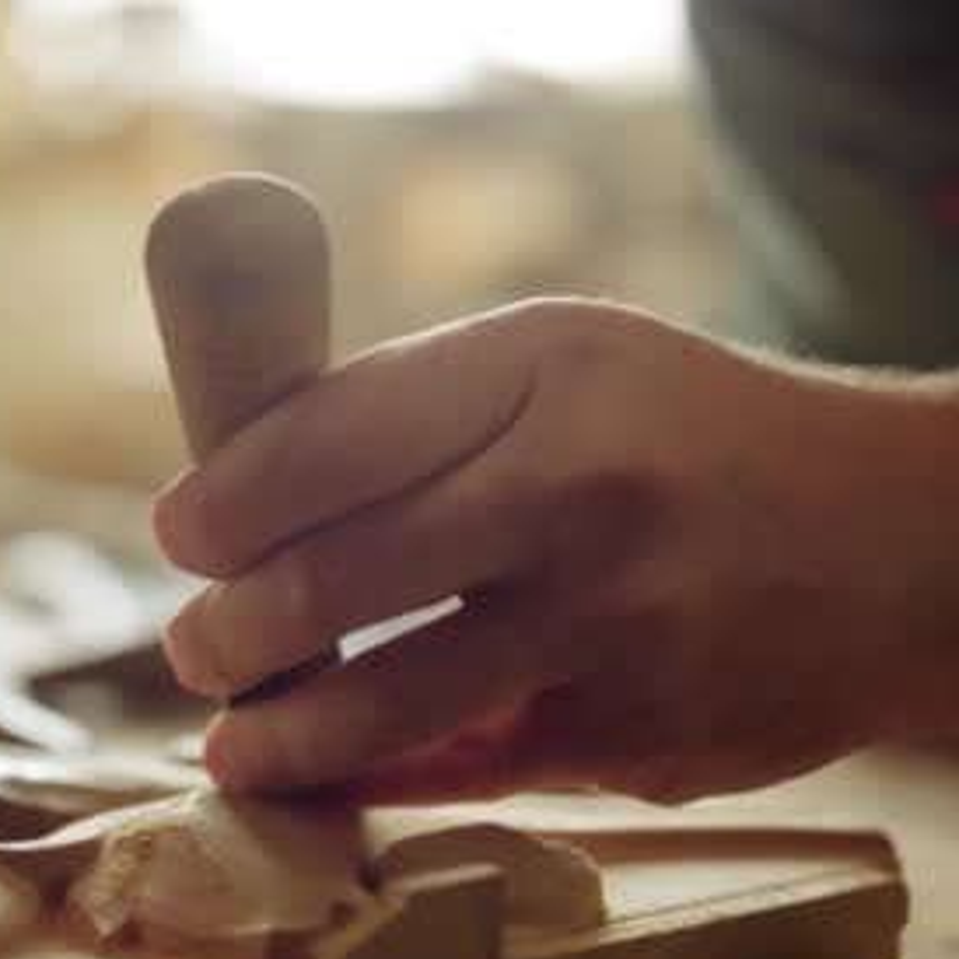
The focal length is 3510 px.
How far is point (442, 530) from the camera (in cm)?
63.2
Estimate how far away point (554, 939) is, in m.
0.63
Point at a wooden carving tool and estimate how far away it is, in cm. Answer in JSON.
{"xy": [239, 316], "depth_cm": 62.3}
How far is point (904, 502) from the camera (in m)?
0.64
